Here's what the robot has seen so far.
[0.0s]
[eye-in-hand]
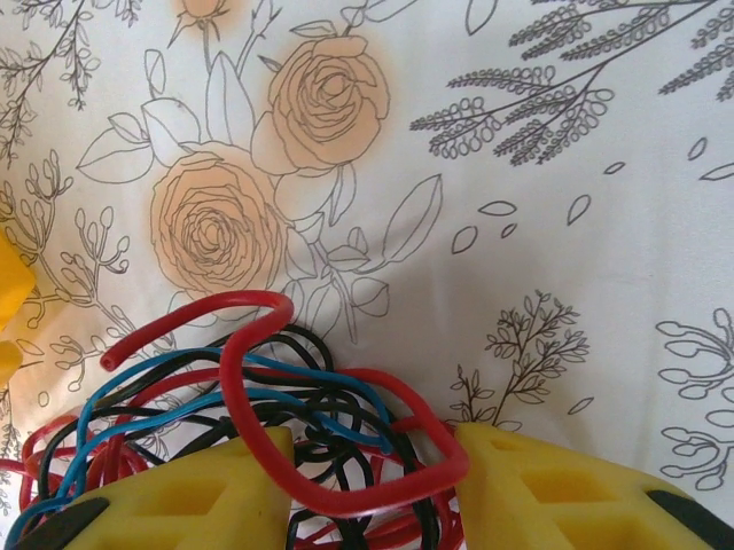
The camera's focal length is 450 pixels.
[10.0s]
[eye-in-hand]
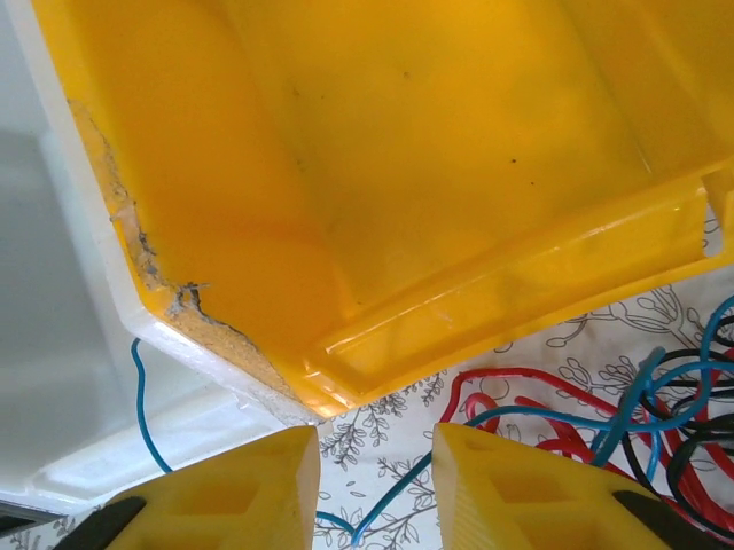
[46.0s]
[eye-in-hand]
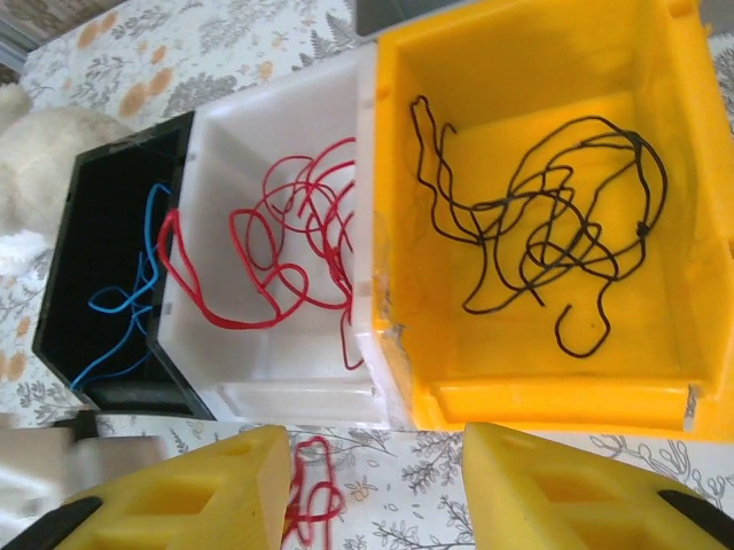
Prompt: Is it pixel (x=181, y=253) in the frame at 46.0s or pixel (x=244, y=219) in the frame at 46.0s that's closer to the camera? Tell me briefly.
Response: Pixel (x=181, y=253) in the frame at 46.0s sits closer.

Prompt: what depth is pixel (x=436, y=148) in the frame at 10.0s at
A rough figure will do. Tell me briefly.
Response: About 6 inches from the camera.

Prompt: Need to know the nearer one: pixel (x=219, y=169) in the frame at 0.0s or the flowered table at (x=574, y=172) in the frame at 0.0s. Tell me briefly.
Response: Closer: the flowered table at (x=574, y=172) in the frame at 0.0s

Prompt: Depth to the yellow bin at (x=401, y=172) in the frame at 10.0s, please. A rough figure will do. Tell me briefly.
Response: That's 6 inches.

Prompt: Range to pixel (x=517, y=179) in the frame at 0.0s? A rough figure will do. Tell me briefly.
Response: 3 inches or so.

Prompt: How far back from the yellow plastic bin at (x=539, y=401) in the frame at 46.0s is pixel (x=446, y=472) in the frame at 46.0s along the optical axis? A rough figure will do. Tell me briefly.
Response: Around 2 inches deeper.

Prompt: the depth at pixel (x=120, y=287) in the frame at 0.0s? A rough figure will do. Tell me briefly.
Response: I'd estimate 5 inches.

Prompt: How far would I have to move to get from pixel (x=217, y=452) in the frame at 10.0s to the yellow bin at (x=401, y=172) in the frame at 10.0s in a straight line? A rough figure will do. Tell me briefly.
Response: About 4 inches.

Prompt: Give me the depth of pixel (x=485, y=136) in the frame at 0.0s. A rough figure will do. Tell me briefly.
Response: The depth is 3 inches.

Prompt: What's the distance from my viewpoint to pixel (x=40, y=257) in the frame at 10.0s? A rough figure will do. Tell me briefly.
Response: It's about 8 inches away.

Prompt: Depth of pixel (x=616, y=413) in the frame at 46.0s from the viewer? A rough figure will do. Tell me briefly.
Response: Around 6 inches.

